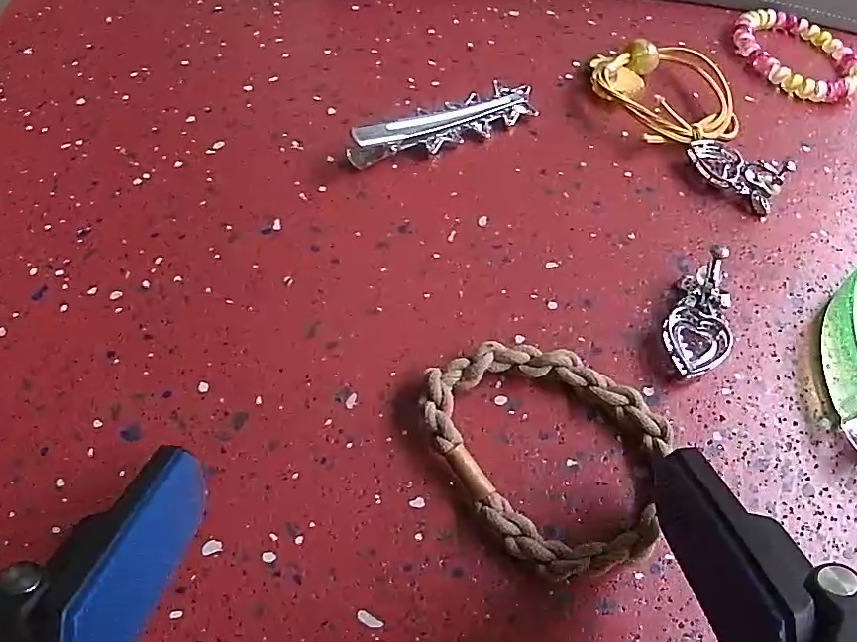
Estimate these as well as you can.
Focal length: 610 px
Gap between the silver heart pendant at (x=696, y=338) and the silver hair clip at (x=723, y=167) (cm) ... 3.5
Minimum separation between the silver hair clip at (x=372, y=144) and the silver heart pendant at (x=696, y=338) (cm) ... 7.1
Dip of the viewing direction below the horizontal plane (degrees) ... 60
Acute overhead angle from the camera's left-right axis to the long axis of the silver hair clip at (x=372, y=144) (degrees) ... 31
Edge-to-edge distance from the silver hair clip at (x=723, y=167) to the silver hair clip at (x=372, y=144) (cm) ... 5.0
